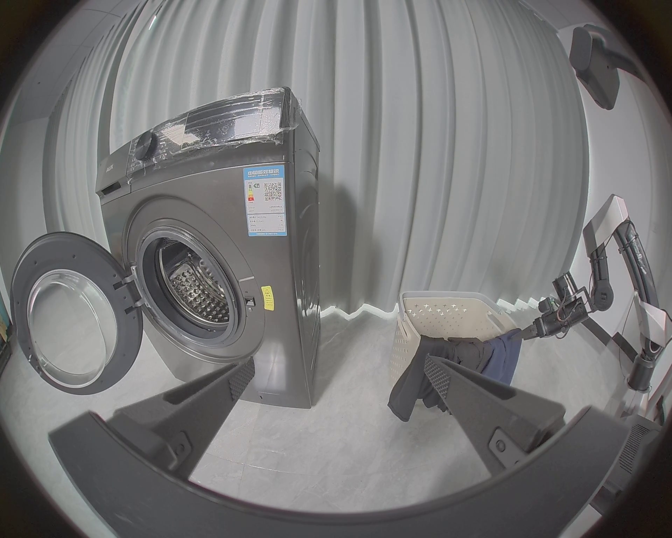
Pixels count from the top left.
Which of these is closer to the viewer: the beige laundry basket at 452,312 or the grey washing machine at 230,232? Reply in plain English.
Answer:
It looks like the grey washing machine is nearer.
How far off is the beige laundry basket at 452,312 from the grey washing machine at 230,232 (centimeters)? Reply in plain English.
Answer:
My estimate is 78.3 cm.
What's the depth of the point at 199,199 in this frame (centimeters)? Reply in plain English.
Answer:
About 26.3 cm.
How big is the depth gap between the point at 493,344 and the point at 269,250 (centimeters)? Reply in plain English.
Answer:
The point at 493,344 sits 9.3 cm further back.
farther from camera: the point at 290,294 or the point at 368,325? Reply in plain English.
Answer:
The more distant is the point at 368,325.
